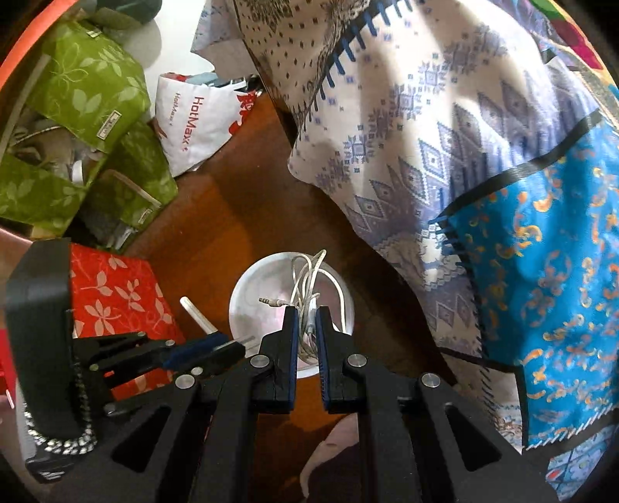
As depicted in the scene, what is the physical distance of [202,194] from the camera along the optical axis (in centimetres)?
62.4

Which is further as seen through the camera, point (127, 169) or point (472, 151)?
point (127, 169)

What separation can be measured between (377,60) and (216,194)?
60.2 cm

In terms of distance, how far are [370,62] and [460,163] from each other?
2.77 inches

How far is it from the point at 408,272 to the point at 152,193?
673 millimetres

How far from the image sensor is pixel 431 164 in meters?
0.107

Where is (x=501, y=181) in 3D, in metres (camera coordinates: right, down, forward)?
(0.099, -0.037, 0.084)

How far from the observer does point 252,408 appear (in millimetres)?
60

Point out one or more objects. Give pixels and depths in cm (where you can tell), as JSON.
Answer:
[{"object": "patterned blanket", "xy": [445, 147], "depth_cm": 10.0}, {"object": "tangled white earphone cable", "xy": [310, 283]}]

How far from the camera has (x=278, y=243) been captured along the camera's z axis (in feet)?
1.806

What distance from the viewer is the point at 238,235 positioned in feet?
1.889

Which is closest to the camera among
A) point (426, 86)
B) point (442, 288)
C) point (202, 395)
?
point (202, 395)

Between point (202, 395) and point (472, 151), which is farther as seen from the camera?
point (472, 151)

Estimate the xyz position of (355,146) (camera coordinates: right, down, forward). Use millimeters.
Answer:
(32, -65, 129)

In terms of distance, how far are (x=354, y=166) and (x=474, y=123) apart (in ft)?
0.261

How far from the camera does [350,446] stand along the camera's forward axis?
322 millimetres

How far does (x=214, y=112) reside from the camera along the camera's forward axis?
1.764 ft

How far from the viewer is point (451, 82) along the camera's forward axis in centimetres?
7.9
